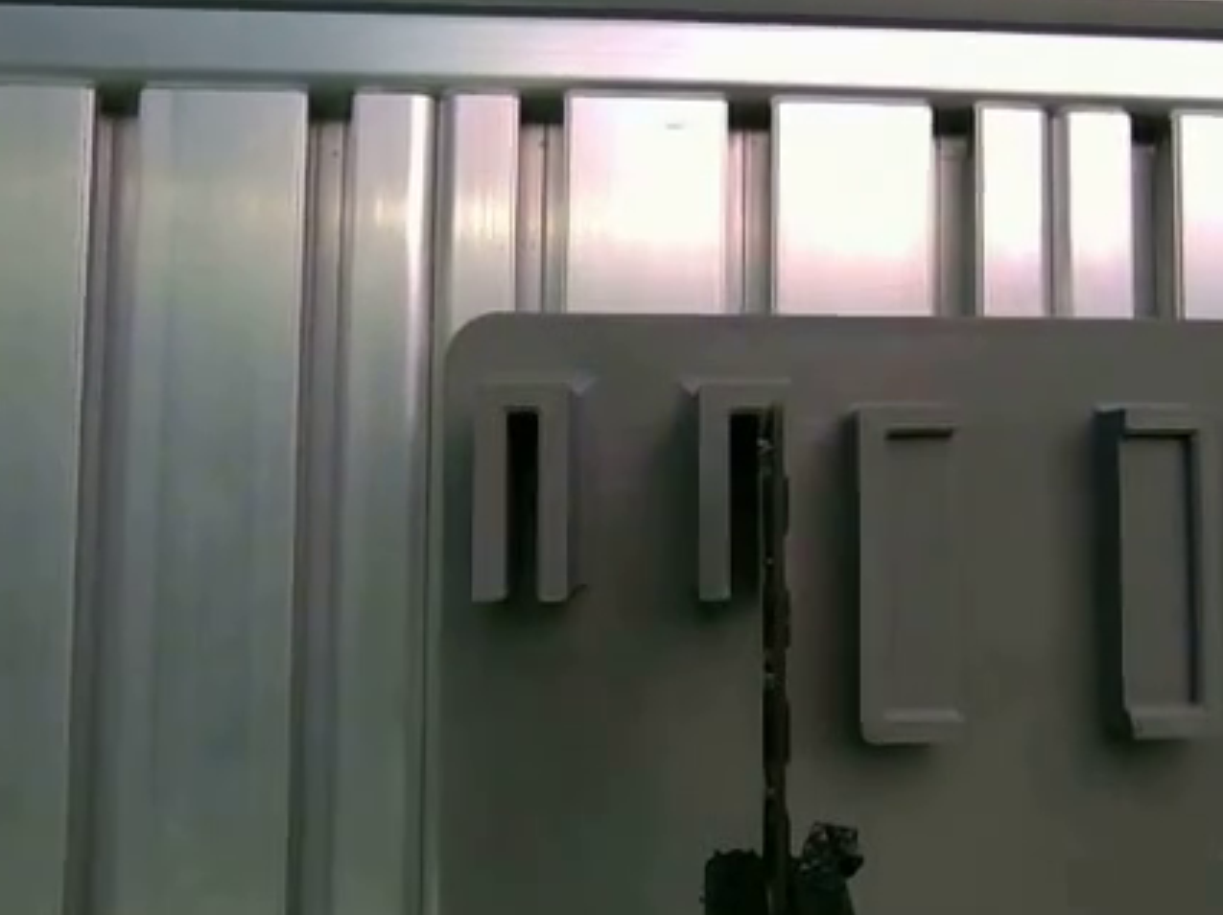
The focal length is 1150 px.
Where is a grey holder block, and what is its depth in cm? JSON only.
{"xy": [1155, 450], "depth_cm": 20.2}
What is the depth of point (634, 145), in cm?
21.4
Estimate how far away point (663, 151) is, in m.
0.215
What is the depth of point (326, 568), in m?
0.207
